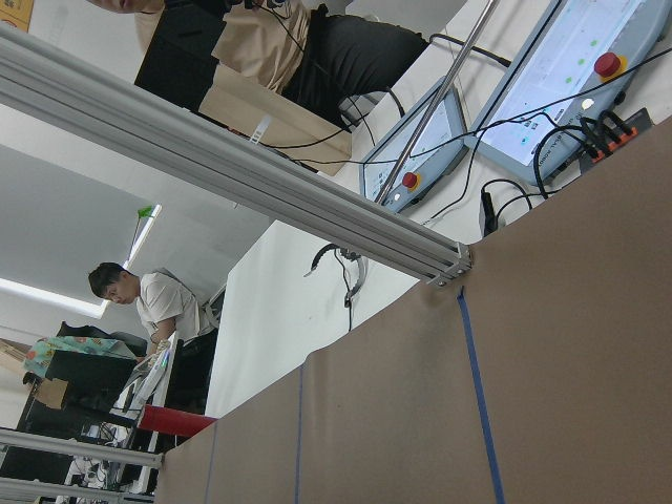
is the camera less than 130 in away from pixel (234, 383)
[A] Yes
[B] No
A
Give me the range from the camera to pixel (536, 312).
[A] 6.6 in
[B] 11.5 in
[C] 20.1 in
[D] 3.8 in
C
I need the actual distance from pixel (394, 203) to pixel (316, 402), not the on-screen one.
[A] 10.2 in
[B] 6.5 in
[C] 25.1 in
[D] 16.0 in
D
At what distance from the camera does pixel (365, 456) appear?
[A] 15.0 in
[B] 45.6 in
[C] 79.7 in
[D] 26.1 in
D
How long would a straight line from pixel (297, 386) to pixel (234, 383) be?
[A] 11.1 in
[B] 51.1 in
[C] 109.8 in
[D] 23.8 in
D
Checking: how far is pixel (365, 456) from pixel (281, 434)?
[A] 2.2 in
[B] 10.3 in
[C] 1.0 in
[D] 4.7 in
B
So how far away from us is pixel (316, 402) in this picture?
[A] 32.1 in
[B] 51.5 in
A
How far back from the lens is pixel (297, 386)?
[A] 88.9 in
[B] 22.0 in
[C] 35.0 in
[D] 55.8 in
C
